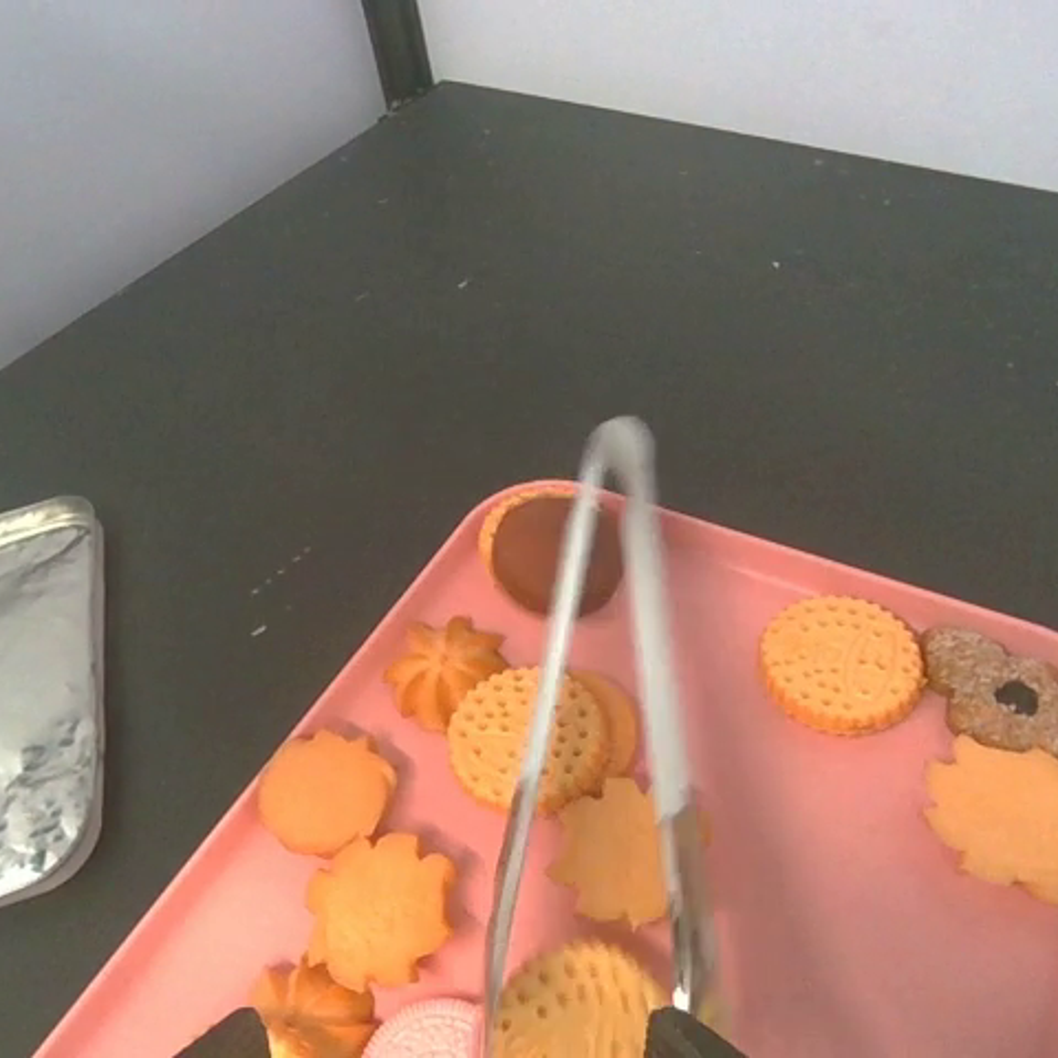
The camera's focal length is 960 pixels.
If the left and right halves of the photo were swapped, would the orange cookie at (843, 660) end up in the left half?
Yes

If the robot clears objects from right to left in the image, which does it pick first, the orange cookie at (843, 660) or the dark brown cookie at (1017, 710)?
The dark brown cookie

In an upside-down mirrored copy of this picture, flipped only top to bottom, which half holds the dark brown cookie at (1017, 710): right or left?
Right

